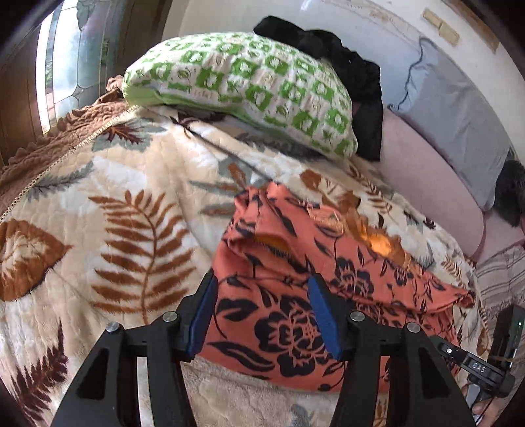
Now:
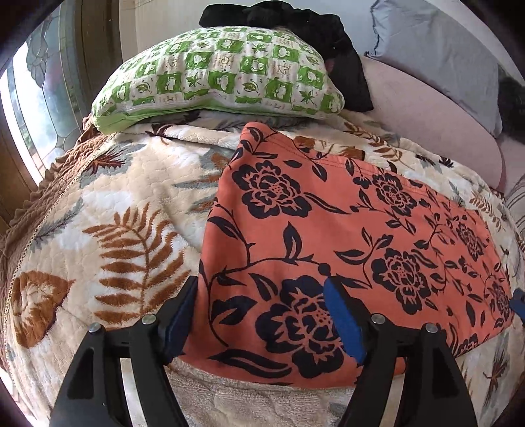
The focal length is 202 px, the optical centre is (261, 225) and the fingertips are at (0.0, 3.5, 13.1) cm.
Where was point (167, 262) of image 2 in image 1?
[174, 254]
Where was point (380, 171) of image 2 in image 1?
[370, 221]
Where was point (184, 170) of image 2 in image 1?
[202, 170]
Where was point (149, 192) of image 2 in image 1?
[166, 182]
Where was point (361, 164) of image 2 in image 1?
[355, 211]
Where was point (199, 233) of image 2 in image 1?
[208, 235]
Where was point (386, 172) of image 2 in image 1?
[374, 223]
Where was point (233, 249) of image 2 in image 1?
[244, 259]
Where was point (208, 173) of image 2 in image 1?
[224, 181]
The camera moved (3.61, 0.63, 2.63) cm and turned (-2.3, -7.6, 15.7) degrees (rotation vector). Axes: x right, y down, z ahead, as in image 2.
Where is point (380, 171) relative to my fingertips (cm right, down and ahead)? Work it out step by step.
In image 1: (370, 221)
Lens distortion: too large to triangulate
Estimated depth: about 24.7 cm
Right of the camera: about 17.2 cm
Down from the camera: about -7.9 cm
Offset = (right, down, depth) - fingertips = (17.2, -7.9, 24.7) - (0.0, 3.5, 13.1) = (17.2, -11.4, 11.6) cm
Between the fingers? no
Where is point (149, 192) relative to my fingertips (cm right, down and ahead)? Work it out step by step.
In image 1: (166, 182)
Lens distortion: too large to triangulate
Estimated depth: about 22.1 cm
Right of the camera: about -13.9 cm
Down from the camera: about -4.1 cm
Offset = (right, down, depth) - fingertips = (-13.9, -4.1, 22.1) - (0.0, 3.5, 13.1) = (-13.9, -7.6, 9.0) cm
Between the fingers? no
